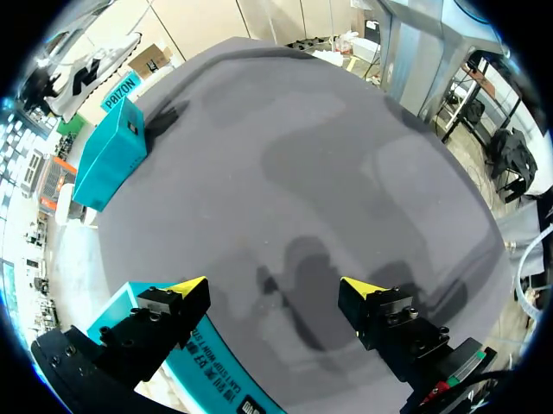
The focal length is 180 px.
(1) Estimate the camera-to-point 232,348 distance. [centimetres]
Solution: 24.8 centimetres
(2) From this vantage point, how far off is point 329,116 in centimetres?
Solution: 35.3 centimetres
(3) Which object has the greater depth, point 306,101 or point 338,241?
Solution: point 306,101
